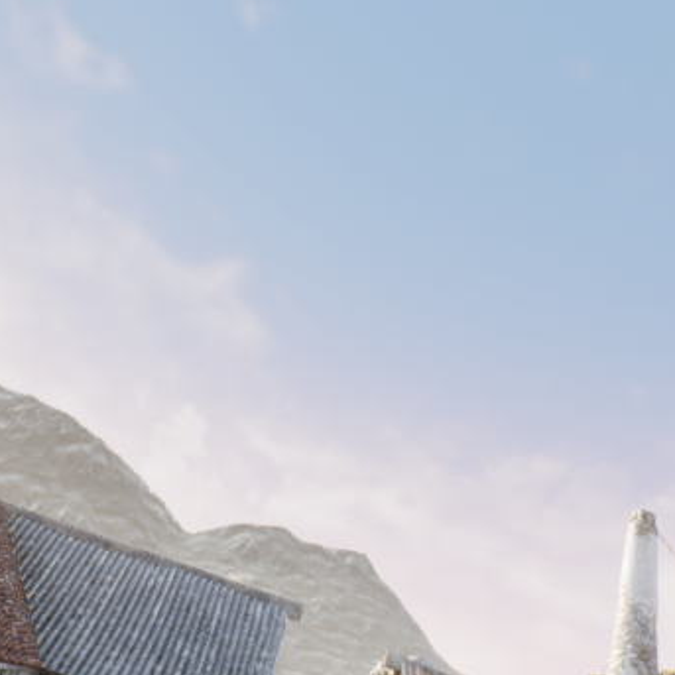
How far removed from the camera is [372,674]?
23325mm

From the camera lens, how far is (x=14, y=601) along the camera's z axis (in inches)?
421

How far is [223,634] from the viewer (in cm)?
1297

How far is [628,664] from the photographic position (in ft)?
53.8

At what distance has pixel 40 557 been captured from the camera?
1312cm

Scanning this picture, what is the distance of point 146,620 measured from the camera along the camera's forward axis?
12.6 m

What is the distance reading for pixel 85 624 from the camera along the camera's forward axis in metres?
11.9

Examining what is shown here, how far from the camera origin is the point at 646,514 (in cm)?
1914

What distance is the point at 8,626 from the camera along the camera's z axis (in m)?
9.23
